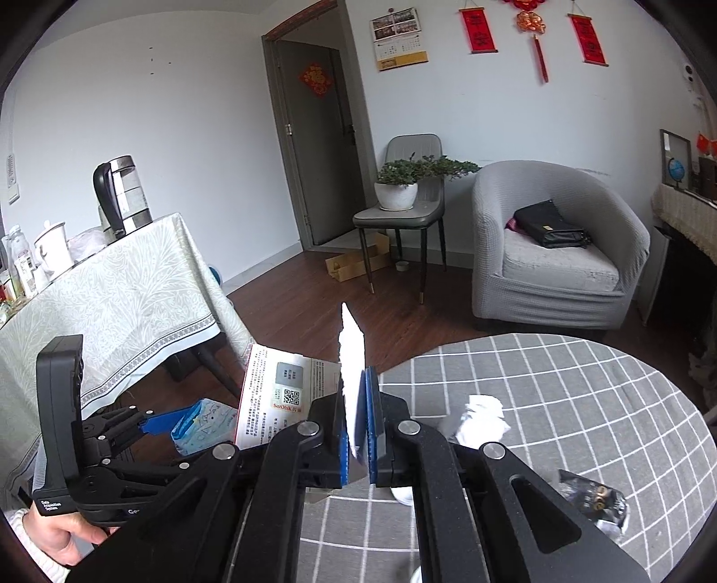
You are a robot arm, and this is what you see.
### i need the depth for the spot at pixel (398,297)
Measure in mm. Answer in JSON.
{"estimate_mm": 1433}

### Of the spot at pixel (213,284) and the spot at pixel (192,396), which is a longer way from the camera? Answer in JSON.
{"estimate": "spot at pixel (192,396)"}

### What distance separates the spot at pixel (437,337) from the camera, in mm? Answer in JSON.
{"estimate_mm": 1097}

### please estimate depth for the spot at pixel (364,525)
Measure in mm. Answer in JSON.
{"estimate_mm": 150}

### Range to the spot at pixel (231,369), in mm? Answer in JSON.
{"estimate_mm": 1131}

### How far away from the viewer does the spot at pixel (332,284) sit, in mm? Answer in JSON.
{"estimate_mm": 1702}

